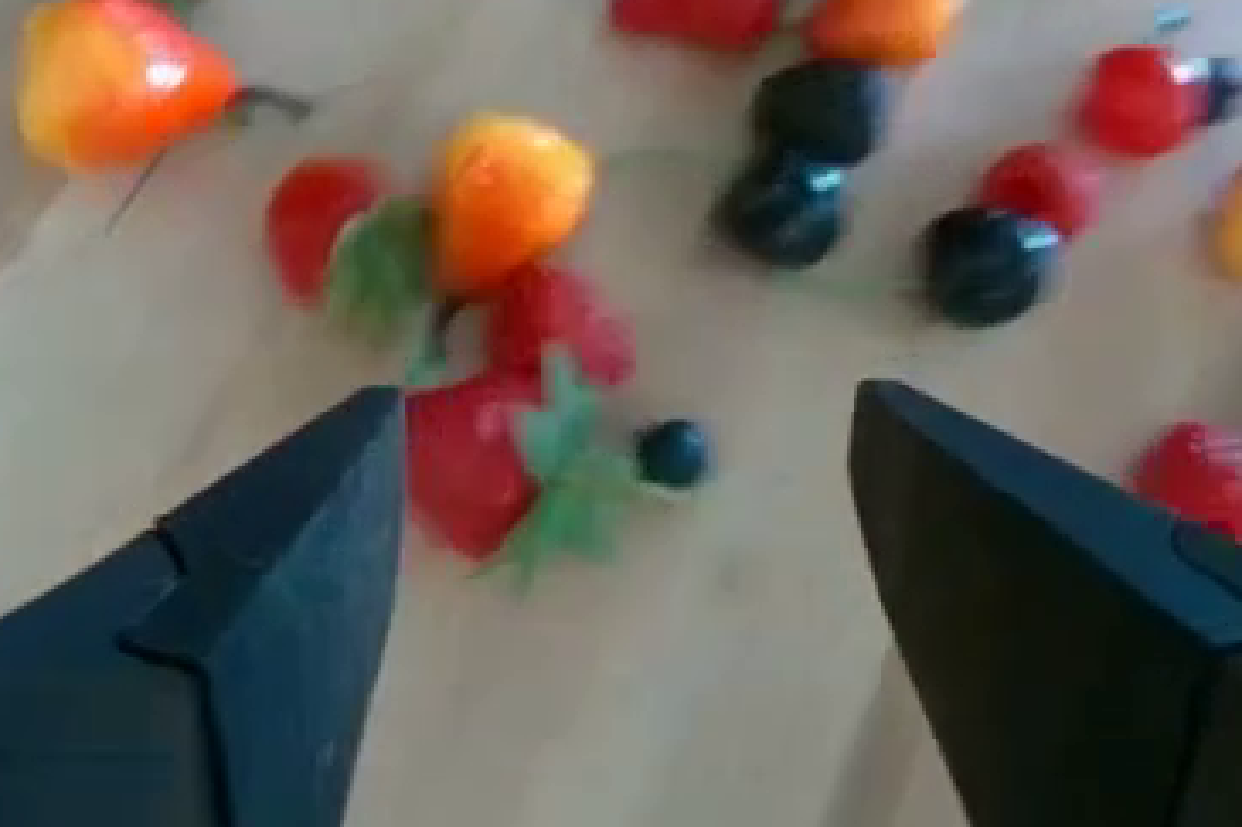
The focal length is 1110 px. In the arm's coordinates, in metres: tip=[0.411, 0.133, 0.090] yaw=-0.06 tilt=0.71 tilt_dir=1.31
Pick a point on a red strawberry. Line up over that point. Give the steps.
Red strawberry: at (484, 467)
Going straight down, the gripper lands at: (534, 526)
Offset right in the image ~ -0.009 m
Offset up in the image ~ 0.009 m
Image right, in the arm's axes = (cos(yaw), sin(yaw)) = (cos(-0.06), sin(-0.06)) = (0.998, -0.060)
Image up, in the arm's axes = (-sin(yaw), cos(yaw)) = (0.060, 0.998)
Move = offset right * image right + offset up * image up = -0.009 * (0.998, -0.060) + 0.009 * (0.060, 0.998) = (-0.008, 0.010) m
New position = tip + move = (0.411, 0.133) + (-0.008, 0.010) = (0.403, 0.143) m
Distance to move = sqrt((-0.008)**2 + 0.010**2) = 0.013 m
Already lined up (within 0.02 m)? 0.013 < 0.02, so yes
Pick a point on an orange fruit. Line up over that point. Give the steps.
Orange fruit: at (508, 188)
Going straight down, the gripper lands at: (534, 526)
Offset right in the image ~ -0.005 m
Offset up in the image ~ 0.057 m
Image right, in the arm's axes = (cos(yaw), sin(yaw)) = (cos(-0.06), sin(-0.06)) = (0.998, -0.060)
Image up, in the arm's axes = (-sin(yaw), cos(yaw)) = (0.060, 0.998)
Move = offset right * image right + offset up * image up = -0.005 * (0.998, -0.060) + 0.057 * (0.060, 0.998) = (-0.002, 0.057) m
New position = tip + move = (0.411, 0.133) + (-0.002, 0.057) = (0.409, 0.190) m
Distance to move = sqrt((-0.002)**2 + 0.057**2) = 0.057 m
Already lined up (within 0.02 m)? 0.057 >= 0.02, so no
